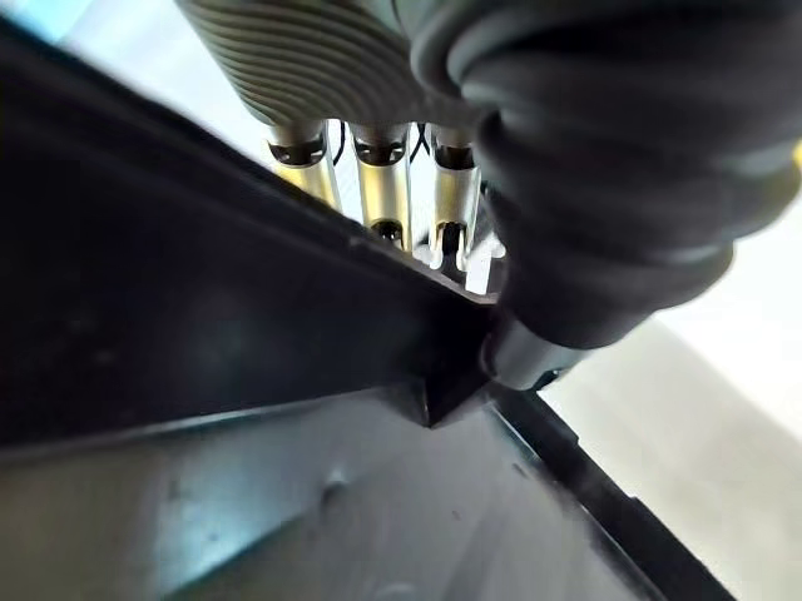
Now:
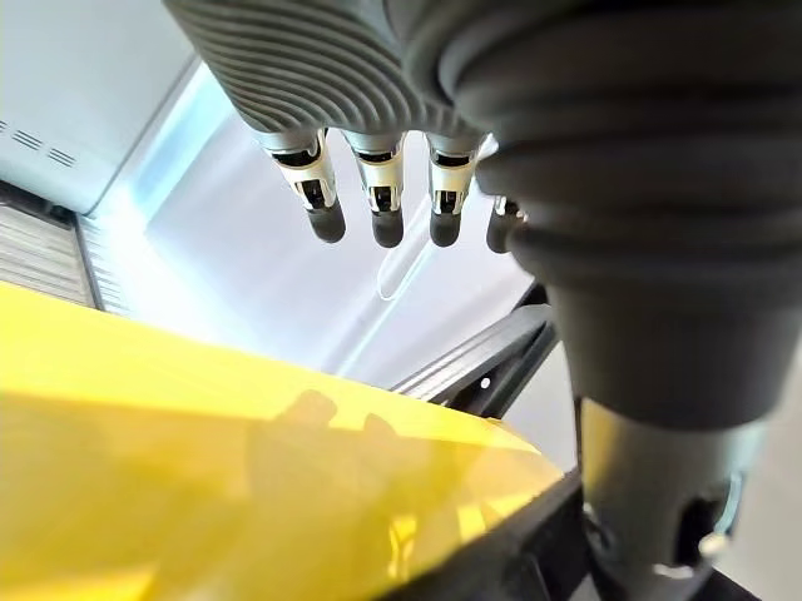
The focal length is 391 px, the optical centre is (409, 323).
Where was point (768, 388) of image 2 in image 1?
[490, 358]
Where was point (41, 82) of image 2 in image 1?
out of view
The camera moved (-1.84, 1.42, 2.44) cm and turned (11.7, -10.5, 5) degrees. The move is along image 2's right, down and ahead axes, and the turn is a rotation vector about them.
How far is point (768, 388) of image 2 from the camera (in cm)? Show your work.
Same point in image 1: (490, 358)
Lens distortion: small
Corrected for the turn = (490, 358) rotated by (-11.7, 10.5, -5) degrees = (581, 435)
Shift in x = 581 − 768 = -187 px
Pixels from centre = 581 − 409 = 172 px
Depth = (focal length × move right − pixels from centre × move ahead) ÷ shift = (391 × (-1.84) − 172 × 2.44) ÷ (-187) = (-719.44 − 419.68) ÷ (-187) = -1139.12 ÷ (-187) = 6.1 cm
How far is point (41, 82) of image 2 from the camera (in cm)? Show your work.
Same point in image 1: out of view, so can't triangulate
Depth by eye ≈ 147.3 cm
